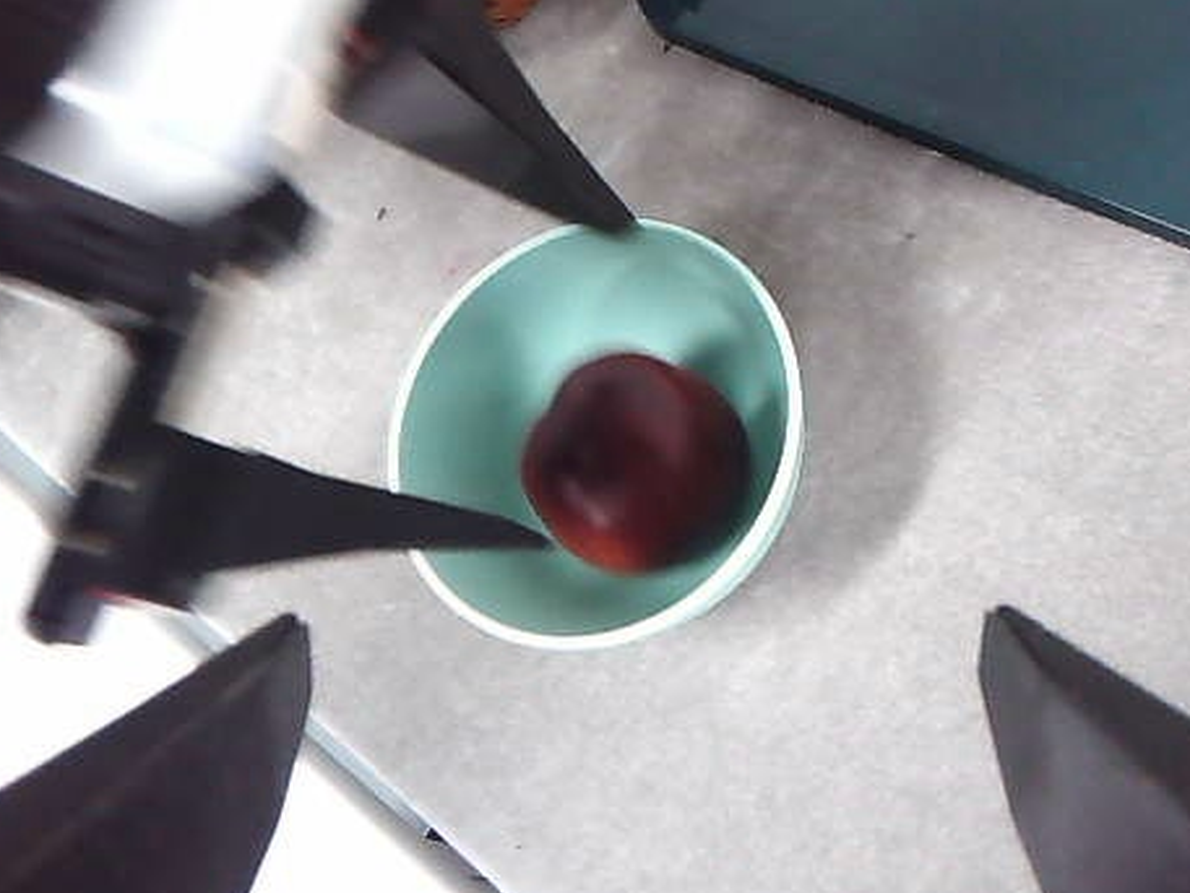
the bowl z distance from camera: 13.8 in
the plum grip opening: 2.4 in
